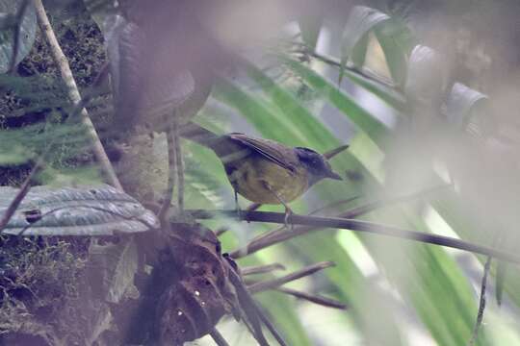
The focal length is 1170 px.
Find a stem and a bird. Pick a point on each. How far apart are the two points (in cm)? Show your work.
Stem: at (289, 277), depth ≈ 97.5 cm
Bird: at (265, 166), depth ≈ 115.2 cm
Difference across the image ≈ 9.5 cm
Depth difference = 115.2 - 97.5 = 17.7 cm
Distance = sqrt(difference across the image^2 + depth difference^2) = sqrt(9.5^2 + 17.7^2) = 20.1 cm
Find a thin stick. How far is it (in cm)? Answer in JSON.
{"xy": [361, 208], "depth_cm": 97.4}
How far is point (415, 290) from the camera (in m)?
1.046
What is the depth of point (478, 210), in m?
1.048
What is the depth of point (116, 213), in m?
0.826
